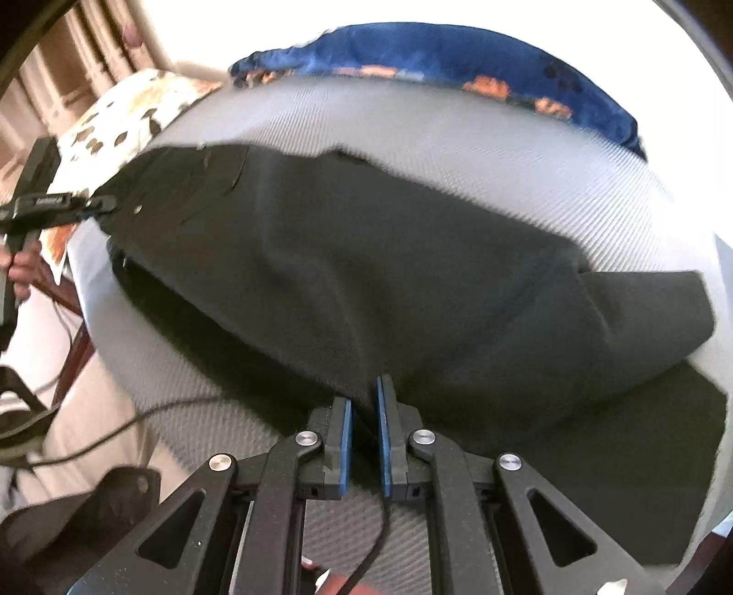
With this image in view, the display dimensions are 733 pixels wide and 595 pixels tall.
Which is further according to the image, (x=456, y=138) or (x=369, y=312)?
(x=456, y=138)

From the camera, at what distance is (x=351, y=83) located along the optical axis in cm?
37.7

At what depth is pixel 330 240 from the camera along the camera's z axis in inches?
7.16

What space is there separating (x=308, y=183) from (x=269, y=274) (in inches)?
3.39

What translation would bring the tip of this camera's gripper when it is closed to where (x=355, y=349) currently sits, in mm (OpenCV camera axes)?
(-6, -14, 22)

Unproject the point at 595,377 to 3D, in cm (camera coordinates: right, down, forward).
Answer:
(14.0, 4.2, 12.4)

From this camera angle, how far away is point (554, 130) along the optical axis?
0.273 metres

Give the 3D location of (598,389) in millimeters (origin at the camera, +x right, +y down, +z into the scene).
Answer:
(142, 49, 121)

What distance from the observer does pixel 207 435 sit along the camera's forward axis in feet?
0.510

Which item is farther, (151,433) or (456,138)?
(456,138)

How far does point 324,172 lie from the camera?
0.691 ft

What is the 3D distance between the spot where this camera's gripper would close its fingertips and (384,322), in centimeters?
4.2

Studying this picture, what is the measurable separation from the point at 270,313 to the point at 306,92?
45.5cm

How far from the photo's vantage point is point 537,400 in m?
0.128

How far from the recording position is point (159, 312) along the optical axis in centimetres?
20.0

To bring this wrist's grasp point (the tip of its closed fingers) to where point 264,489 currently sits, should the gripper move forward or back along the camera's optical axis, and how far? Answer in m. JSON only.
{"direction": "back", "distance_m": 0.075}

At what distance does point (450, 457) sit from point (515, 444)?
0.090 meters

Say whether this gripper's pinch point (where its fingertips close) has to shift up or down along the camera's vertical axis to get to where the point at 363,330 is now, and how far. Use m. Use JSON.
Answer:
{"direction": "up", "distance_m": 0.024}

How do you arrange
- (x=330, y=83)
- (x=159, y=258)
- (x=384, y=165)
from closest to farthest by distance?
(x=159, y=258), (x=384, y=165), (x=330, y=83)

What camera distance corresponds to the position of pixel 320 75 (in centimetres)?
40.8

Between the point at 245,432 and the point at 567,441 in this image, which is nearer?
the point at 567,441

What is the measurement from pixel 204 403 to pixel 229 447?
0.120ft

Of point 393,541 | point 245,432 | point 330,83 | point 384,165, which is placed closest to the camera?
point 393,541

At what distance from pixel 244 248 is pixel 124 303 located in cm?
17.3

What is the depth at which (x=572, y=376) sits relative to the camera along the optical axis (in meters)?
0.130

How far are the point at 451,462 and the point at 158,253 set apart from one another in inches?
9.79

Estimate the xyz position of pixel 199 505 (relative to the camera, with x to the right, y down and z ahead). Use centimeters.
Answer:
(-4.3, 5.1, 5.0)
